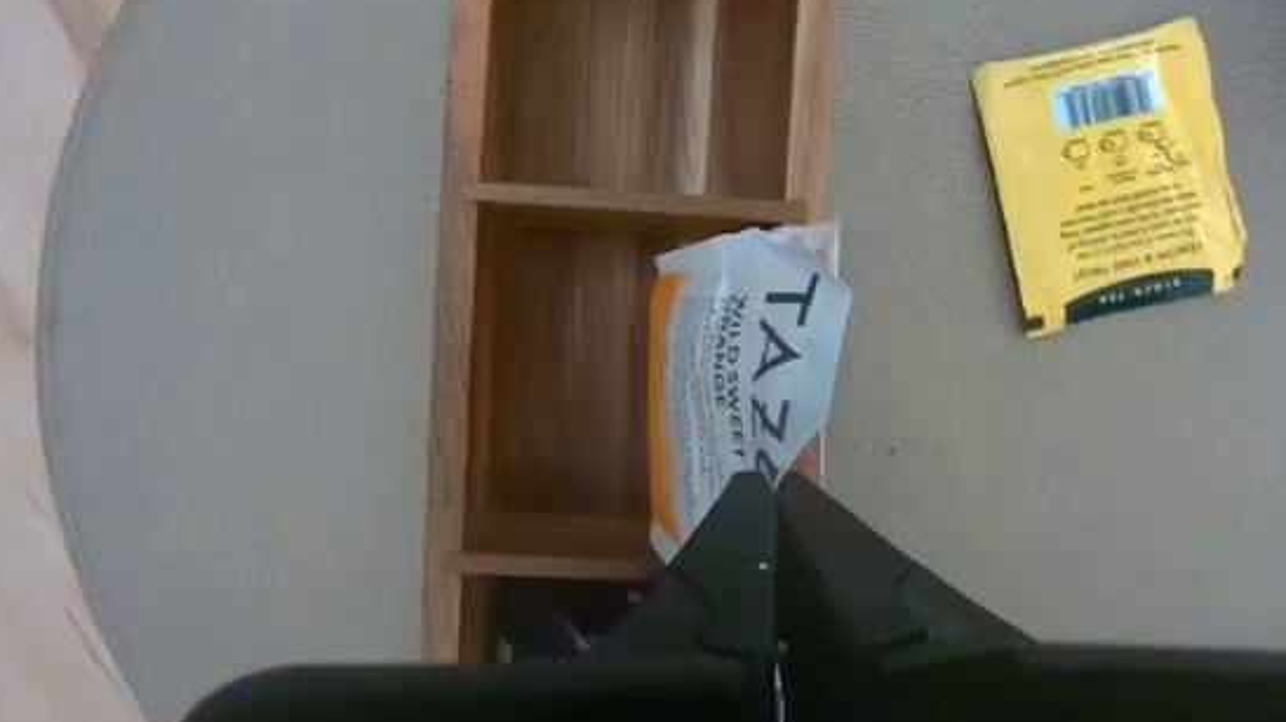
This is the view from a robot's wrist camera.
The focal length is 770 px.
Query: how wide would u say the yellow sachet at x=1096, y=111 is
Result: about 2.5 in
